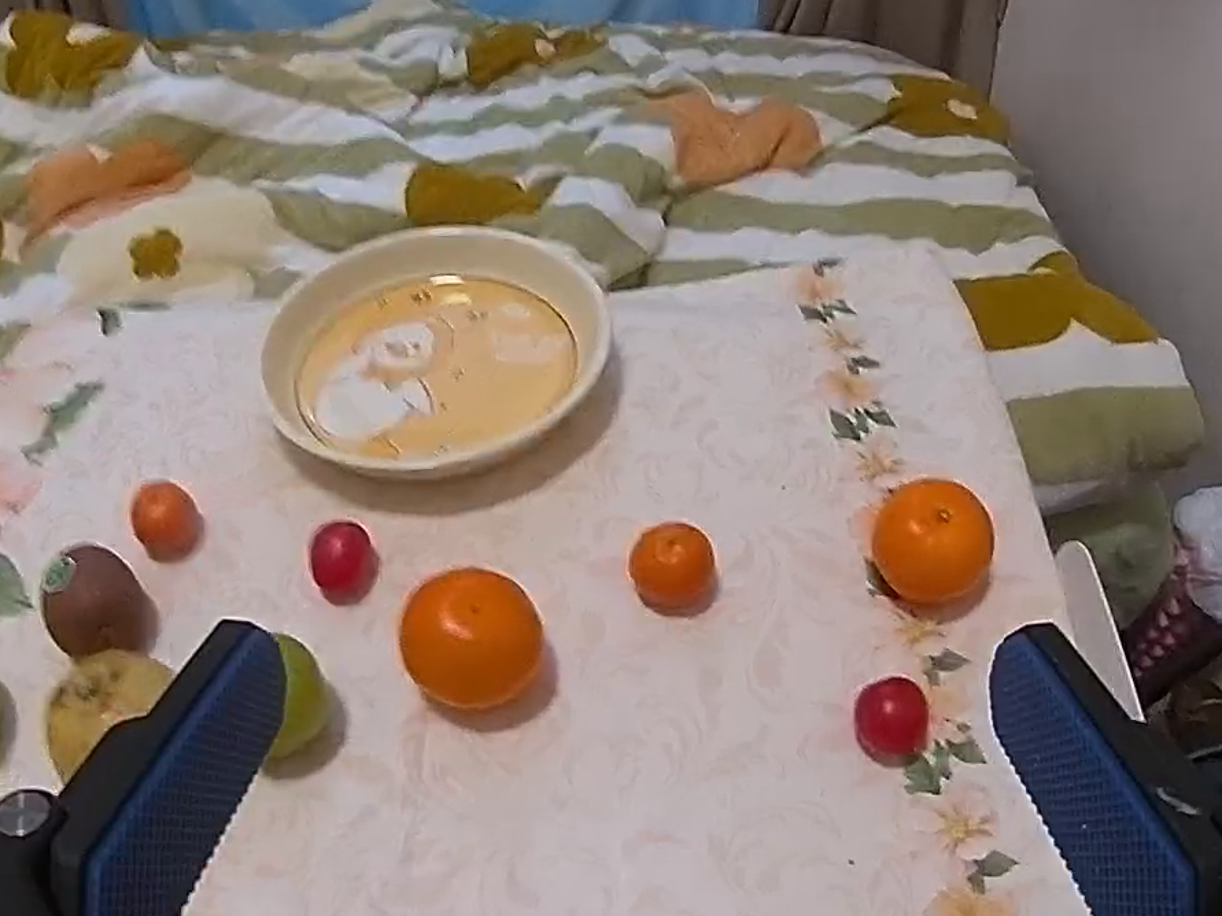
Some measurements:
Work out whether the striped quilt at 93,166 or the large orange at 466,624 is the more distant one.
The striped quilt
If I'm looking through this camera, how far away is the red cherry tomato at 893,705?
31.1 cm
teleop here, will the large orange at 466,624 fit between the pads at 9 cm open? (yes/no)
Yes
